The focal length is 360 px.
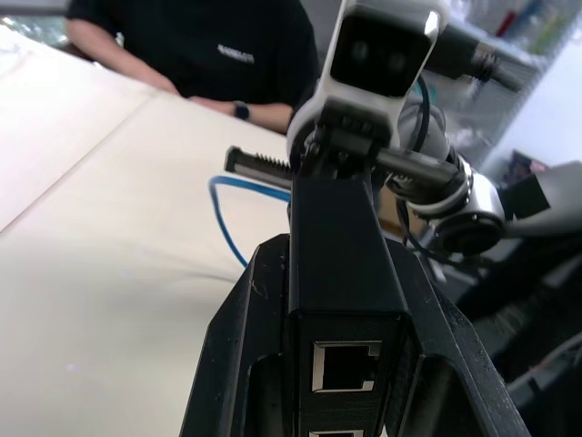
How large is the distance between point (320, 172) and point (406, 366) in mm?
118

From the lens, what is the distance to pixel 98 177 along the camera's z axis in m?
0.39

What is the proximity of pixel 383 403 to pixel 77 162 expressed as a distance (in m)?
0.43

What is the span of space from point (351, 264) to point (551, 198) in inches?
13.66

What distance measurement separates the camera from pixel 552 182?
0.33 m

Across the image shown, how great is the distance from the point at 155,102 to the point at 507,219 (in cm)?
57.0

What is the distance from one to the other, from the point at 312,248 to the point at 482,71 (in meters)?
0.14

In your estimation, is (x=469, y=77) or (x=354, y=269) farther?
(x=469, y=77)

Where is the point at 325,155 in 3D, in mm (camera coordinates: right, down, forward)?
(16, -30, 167)

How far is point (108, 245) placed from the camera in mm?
318

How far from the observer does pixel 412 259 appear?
0.08 m

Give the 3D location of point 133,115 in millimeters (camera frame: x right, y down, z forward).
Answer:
(-240, -160, 545)

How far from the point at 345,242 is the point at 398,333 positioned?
0.02 meters

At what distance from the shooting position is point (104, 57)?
0.81 meters

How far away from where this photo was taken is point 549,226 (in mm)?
330

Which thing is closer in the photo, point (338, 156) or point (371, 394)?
point (371, 394)

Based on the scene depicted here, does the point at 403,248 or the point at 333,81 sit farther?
the point at 333,81

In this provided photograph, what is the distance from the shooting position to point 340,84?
6.20 inches

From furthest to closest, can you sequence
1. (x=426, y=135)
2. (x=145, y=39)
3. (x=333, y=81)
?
(x=145, y=39), (x=426, y=135), (x=333, y=81)

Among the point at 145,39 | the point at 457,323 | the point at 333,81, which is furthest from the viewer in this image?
the point at 145,39

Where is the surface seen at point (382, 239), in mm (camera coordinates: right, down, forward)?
(18, 4, 72)

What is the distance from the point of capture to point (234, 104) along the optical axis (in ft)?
2.78

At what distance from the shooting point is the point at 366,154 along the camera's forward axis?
165mm
